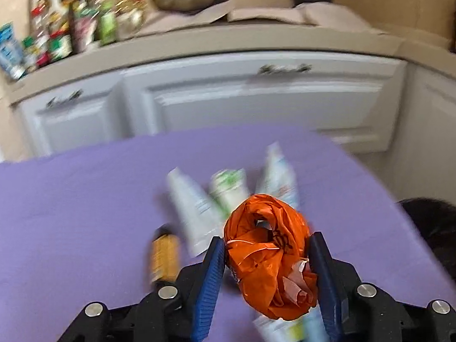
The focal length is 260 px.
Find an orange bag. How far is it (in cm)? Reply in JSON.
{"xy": [270, 267], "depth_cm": 9.6}
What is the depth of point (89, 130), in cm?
57.9
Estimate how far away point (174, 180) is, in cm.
27.0
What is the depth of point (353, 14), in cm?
74.5
